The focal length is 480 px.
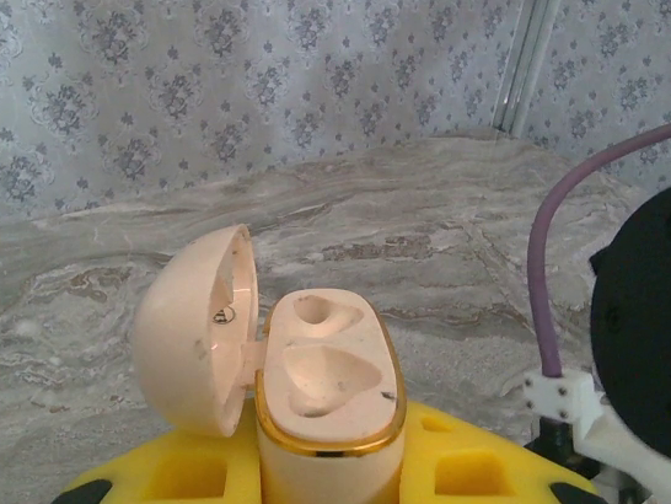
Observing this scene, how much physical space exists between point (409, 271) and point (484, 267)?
0.078 metres

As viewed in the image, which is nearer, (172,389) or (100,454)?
(172,389)

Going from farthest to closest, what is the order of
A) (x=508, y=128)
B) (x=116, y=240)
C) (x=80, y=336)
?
(x=508, y=128), (x=116, y=240), (x=80, y=336)

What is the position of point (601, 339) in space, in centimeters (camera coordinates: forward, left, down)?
(12.0, -6.6, 2.2)

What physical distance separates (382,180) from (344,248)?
177 millimetres

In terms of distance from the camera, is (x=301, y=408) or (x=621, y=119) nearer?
(x=301, y=408)

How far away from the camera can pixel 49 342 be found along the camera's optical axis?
1.143 feet

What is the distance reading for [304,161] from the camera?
68.7 centimetres

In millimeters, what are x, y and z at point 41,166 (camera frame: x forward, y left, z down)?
(491, 308, -89)

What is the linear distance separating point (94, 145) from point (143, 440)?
0.351m

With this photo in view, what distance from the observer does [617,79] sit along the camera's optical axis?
74.2 centimetres

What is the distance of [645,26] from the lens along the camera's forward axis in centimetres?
69.4

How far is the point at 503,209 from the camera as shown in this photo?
587mm

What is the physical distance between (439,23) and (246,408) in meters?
0.752

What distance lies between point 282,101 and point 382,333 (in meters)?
0.579

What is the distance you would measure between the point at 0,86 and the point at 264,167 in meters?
0.310

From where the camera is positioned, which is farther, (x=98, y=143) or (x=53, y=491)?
(x=98, y=143)

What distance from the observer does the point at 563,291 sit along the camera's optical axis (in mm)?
455

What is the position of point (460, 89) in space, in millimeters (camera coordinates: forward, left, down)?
(806, -207, -271)

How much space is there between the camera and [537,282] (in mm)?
198

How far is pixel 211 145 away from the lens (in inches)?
23.34

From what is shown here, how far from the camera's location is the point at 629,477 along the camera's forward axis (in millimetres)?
181

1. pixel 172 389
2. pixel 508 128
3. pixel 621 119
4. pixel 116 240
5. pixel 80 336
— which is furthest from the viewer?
pixel 508 128
